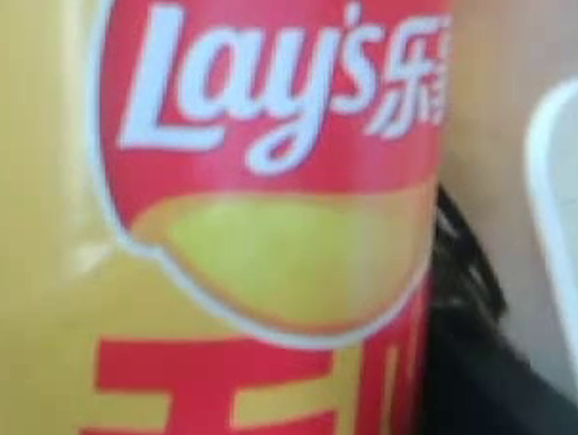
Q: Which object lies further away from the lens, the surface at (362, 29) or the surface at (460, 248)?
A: the surface at (460, 248)
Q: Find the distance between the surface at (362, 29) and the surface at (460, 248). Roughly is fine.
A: 6 cm
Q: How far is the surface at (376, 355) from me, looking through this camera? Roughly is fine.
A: 9 cm
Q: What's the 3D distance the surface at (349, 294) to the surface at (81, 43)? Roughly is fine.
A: 3 cm
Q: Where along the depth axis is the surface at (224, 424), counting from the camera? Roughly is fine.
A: 8 cm
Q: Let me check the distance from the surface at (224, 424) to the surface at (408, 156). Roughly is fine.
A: 3 cm
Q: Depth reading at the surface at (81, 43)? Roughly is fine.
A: 7 cm
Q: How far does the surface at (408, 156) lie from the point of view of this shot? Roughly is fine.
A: 9 cm
